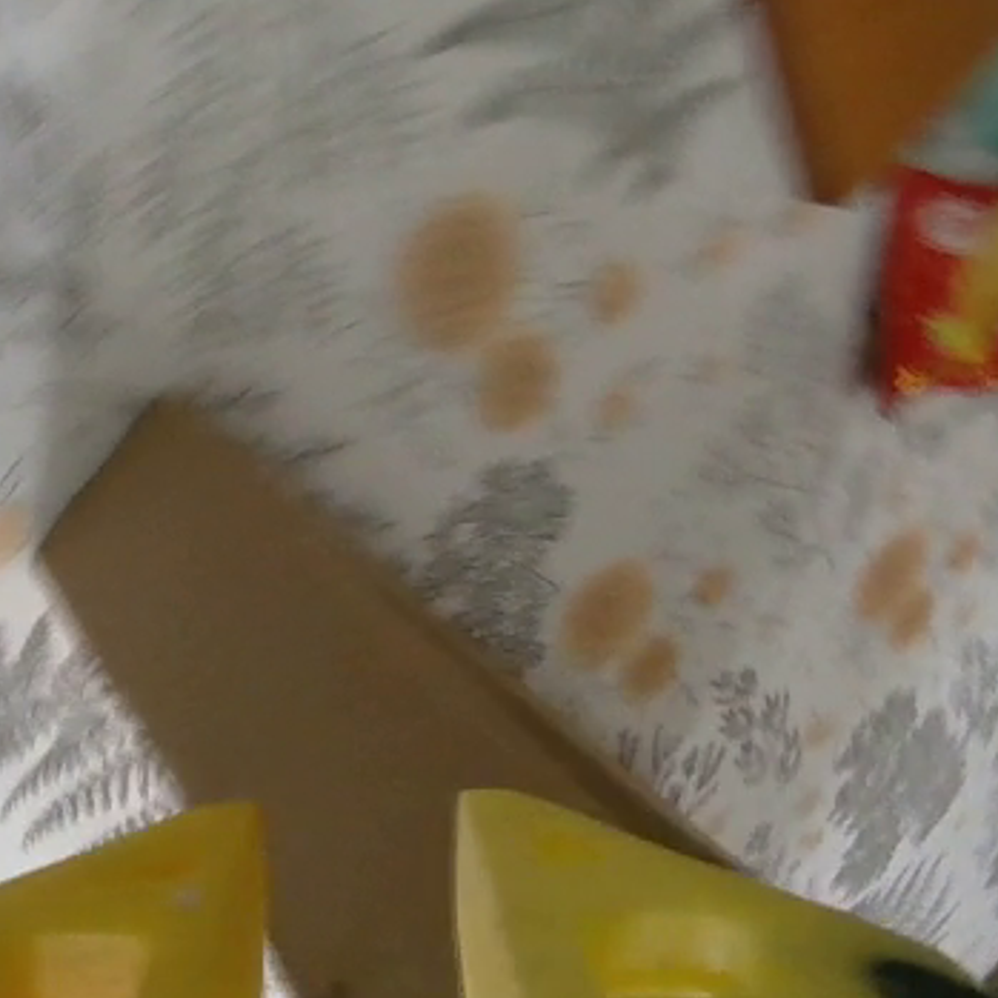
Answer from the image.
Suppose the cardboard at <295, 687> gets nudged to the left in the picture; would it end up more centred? no
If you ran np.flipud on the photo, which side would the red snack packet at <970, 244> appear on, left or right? right
